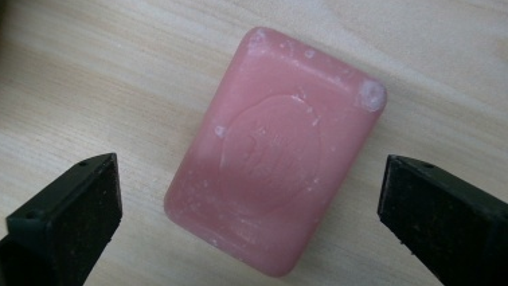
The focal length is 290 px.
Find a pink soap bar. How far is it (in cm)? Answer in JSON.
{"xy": [294, 110], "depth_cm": 9.4}
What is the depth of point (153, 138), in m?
0.132
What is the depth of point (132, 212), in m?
0.136
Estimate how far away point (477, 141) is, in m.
0.113
